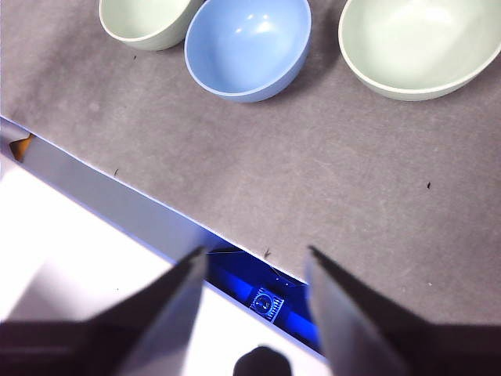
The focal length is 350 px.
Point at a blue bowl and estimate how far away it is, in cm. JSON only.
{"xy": [246, 46], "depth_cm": 41.5}
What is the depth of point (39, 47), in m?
0.535
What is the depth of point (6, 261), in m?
0.453
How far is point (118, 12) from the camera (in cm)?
45.3
